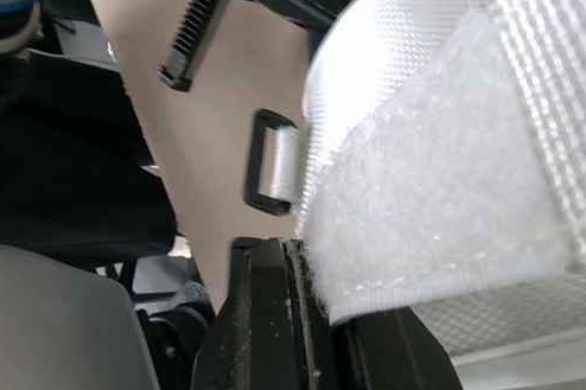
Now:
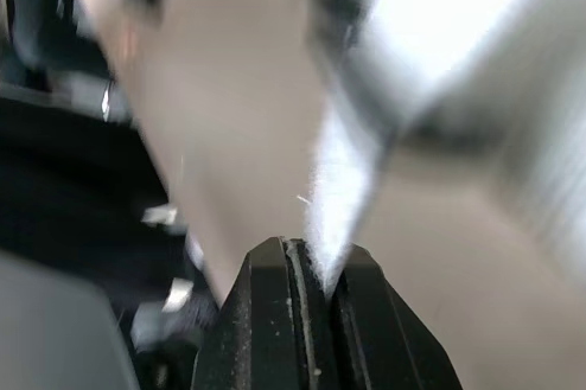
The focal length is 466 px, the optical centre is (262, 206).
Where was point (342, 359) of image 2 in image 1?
on the gripper
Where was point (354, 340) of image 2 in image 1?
on the gripper
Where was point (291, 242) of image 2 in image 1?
on the gripper
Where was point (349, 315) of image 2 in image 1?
on the gripper
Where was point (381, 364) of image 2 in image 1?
on the gripper
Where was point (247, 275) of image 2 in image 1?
on the gripper
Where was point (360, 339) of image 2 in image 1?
on the gripper
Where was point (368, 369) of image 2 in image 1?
on the gripper
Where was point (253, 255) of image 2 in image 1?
on the gripper
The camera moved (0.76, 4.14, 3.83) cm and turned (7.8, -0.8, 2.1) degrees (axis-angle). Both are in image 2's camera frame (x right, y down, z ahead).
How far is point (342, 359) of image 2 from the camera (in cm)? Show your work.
In image 1: it moves with the camera, so can't triangulate
Depth by eye ≈ 6.2 cm
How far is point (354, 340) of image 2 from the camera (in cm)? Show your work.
In image 1: it moves with the camera, so can't triangulate
Depth by eye ≈ 6.2 cm
